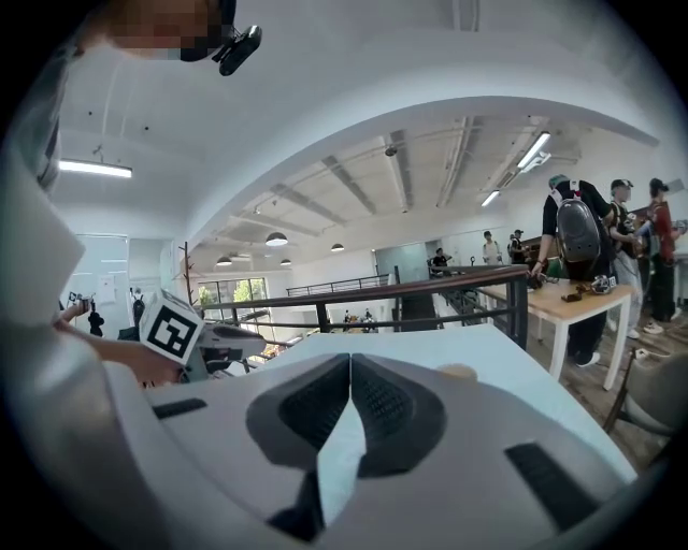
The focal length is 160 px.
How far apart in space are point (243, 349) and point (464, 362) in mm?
607

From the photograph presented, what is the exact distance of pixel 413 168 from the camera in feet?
11.916

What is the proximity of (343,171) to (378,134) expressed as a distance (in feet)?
10.104

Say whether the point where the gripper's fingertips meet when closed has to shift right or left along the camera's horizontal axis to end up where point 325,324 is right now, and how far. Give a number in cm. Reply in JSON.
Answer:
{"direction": "left", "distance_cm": 17.6}

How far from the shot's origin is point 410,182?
4316mm

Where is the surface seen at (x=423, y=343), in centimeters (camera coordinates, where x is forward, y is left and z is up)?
(63.4, -31.1, -30.4)

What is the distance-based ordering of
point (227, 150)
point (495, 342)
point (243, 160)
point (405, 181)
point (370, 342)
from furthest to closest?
point (405, 181), point (227, 150), point (243, 160), point (370, 342), point (495, 342)

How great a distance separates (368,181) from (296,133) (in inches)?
139.54

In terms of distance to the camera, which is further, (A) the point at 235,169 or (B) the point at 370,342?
(A) the point at 235,169

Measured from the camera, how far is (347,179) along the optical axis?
410.0 centimetres

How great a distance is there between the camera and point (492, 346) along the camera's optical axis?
0.454 metres

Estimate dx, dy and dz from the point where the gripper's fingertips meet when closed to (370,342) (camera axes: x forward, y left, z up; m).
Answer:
(0.644, -0.103, -0.284)

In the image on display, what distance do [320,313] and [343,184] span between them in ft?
12.878

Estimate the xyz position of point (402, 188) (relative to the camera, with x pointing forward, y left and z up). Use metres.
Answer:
(4.415, -1.549, 2.514)

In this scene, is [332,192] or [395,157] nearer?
[395,157]

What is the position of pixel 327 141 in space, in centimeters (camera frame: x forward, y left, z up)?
(106.3, 18.2, 103.0)

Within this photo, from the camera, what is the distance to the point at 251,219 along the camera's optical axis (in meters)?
4.346

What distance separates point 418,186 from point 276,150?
15.136 feet

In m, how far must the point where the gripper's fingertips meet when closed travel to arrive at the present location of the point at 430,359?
0.550

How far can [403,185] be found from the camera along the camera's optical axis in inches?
175.18

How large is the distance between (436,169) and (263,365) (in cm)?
514.9

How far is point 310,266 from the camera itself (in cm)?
678.5

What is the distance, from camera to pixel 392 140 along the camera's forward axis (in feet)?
8.400

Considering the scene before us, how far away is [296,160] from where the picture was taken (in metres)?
1.216

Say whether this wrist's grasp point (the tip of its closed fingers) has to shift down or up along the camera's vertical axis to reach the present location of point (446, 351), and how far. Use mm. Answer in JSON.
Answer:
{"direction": "down", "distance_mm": 242}

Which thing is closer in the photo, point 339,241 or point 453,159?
point 453,159

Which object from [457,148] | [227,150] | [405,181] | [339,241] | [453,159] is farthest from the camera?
[339,241]
